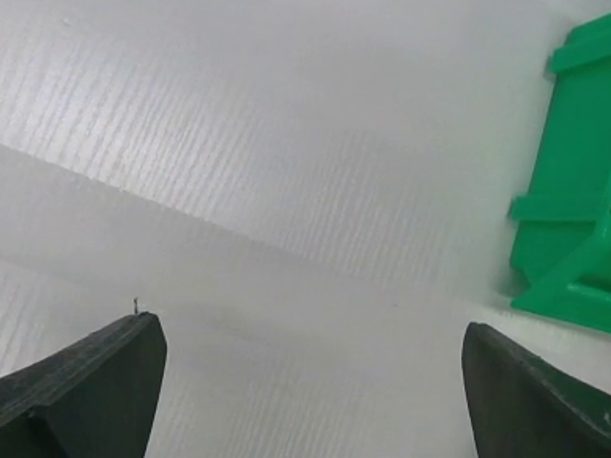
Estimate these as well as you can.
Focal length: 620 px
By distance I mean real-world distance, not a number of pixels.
Tell me the distance between point (199, 214) and point (166, 392). Answer: 8.7 centimetres
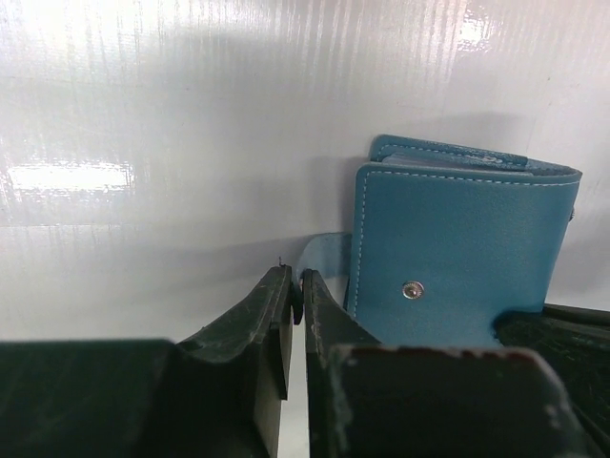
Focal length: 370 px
Tell me the distance between point (213, 193) and point (464, 235). Answer: 9.4 centimetres
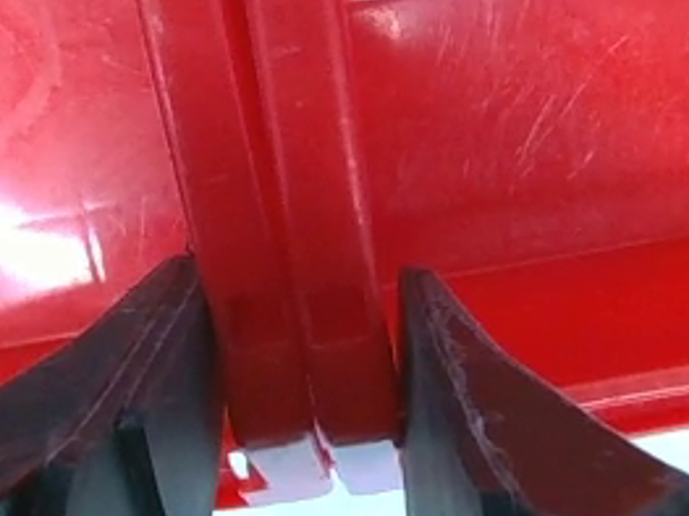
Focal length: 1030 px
Tell me the distance between point (323, 98) and point (394, 509). Answer: 13.0 centimetres
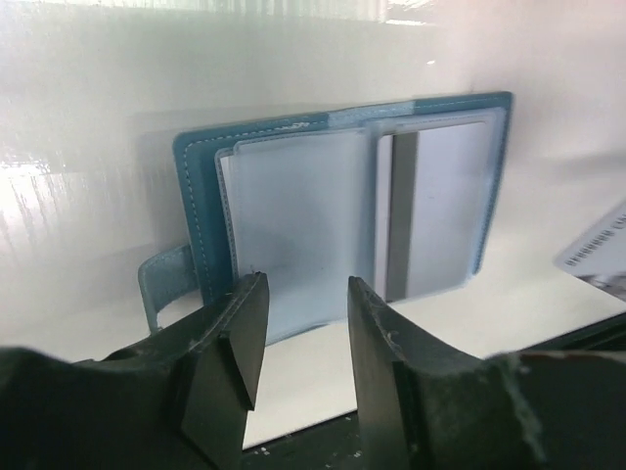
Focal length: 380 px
Tell me the distance between point (215, 107) and point (307, 187). Answer: 4.5 centimetres
